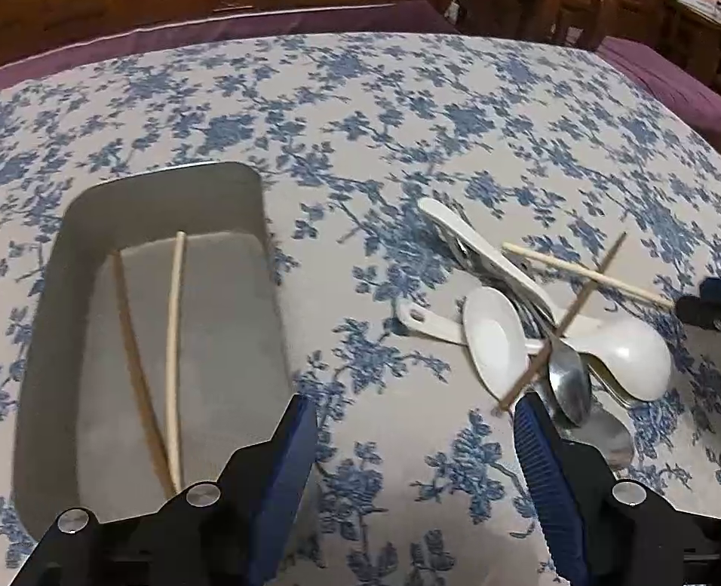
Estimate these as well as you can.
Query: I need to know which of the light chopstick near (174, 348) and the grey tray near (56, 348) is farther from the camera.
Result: the light chopstick
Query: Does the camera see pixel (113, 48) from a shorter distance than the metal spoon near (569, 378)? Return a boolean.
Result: false
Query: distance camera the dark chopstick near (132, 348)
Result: 23 cm
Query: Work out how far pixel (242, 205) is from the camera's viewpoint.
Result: 28 cm
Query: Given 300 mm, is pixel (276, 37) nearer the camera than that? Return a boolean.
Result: false
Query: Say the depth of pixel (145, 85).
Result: 46 cm
